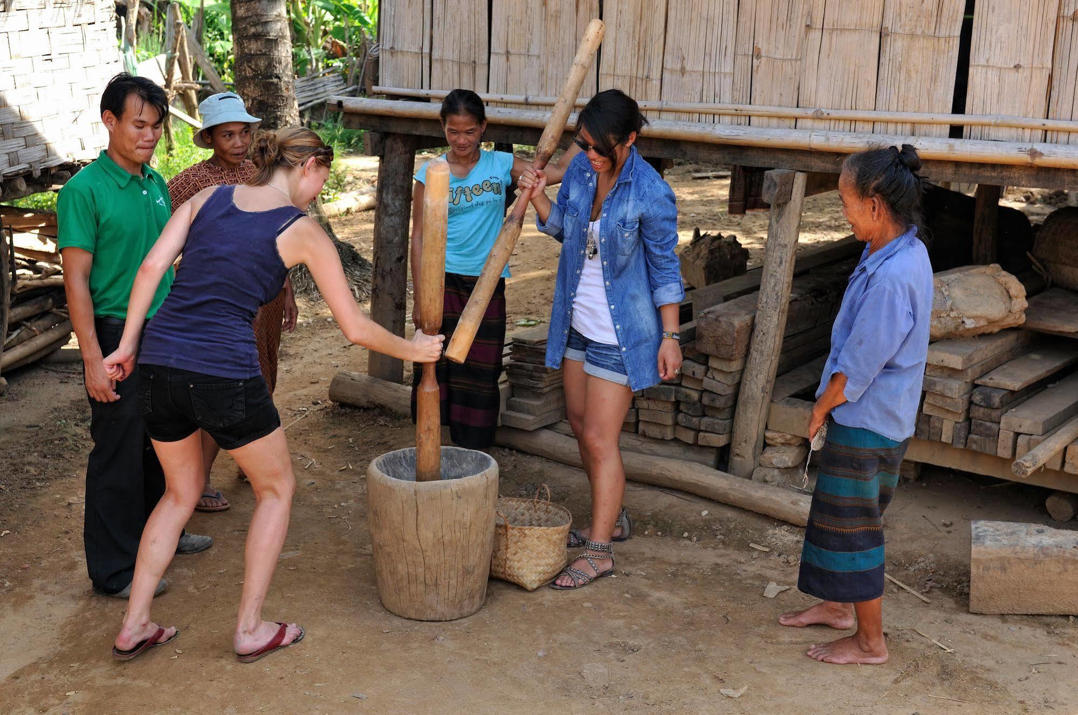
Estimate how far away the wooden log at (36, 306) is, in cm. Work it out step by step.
Endpoints: (7, 317), (64, 295)
Actual span ≈ 40.7 cm
Span in the image = √((64 − 7)² + (317 − 295)²) = 61 px
Focal length ≈ 1010 px
Distance = focal length × actual span ÷ span in the image = 1010 × 40.7 ÷ 61 = 673.9 cm
